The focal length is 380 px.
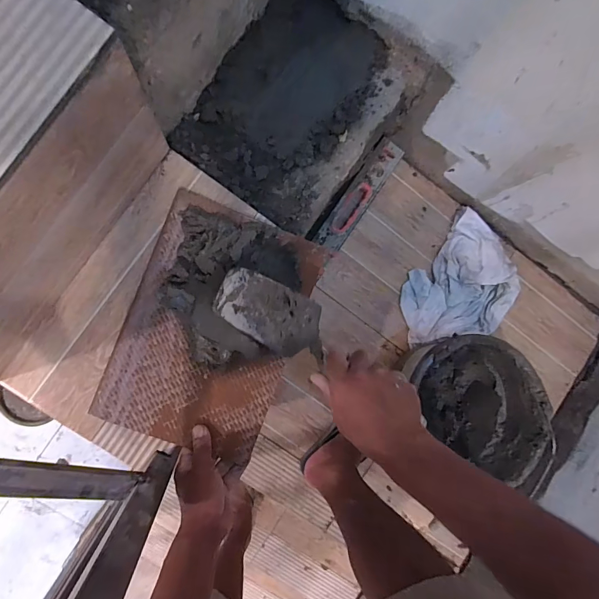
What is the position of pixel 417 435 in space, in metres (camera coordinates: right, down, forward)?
(0.115, 0.133, 0.369)

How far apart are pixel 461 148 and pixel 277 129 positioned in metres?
0.36

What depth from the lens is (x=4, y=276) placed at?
14.47 inches

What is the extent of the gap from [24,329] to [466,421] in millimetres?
811

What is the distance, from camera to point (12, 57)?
0.29 metres

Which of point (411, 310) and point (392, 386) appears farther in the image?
point (411, 310)

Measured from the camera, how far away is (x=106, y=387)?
0.51m

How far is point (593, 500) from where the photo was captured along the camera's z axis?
734 millimetres

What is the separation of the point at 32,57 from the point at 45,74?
0.050 ft

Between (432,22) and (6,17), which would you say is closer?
(6,17)

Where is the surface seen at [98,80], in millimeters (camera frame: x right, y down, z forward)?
(-170, -184, 316)

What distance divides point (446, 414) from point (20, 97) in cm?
87.3

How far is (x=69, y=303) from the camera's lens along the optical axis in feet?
1.69

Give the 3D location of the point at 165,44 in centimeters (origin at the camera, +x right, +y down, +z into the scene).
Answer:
(-14.5, -27.5, 40.8)

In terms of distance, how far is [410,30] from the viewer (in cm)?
56.1

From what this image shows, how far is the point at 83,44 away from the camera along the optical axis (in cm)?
29.6

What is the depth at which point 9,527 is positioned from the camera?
68.08 inches

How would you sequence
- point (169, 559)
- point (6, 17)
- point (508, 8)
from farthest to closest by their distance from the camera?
1. point (508, 8)
2. point (169, 559)
3. point (6, 17)

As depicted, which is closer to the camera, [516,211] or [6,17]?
[6,17]

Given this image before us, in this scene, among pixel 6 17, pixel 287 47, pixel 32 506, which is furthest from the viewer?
pixel 32 506

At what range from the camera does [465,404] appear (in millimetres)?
810

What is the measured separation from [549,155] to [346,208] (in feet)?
1.18

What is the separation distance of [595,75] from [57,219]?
2.164 ft
